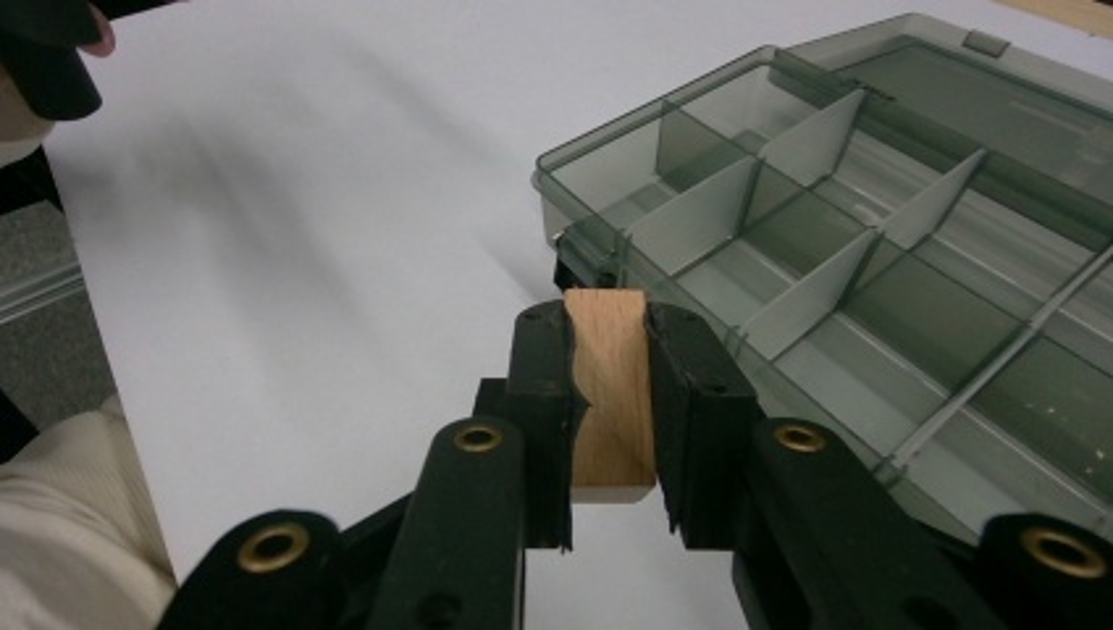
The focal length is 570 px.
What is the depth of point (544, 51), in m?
0.333
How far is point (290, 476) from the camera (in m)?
0.180
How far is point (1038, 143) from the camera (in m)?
0.259
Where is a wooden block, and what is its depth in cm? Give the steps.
Position in the image: (612, 455)
Edges: (606, 291), (615, 503)
Apparent size = sqrt((615 - 606)^2 + (503 - 291)^2) = 212 px
Real size: about 3.4 cm
Distance from the camera = focal length * real size / apparent size = 570 * 3.4 / 212 = 9.1 cm
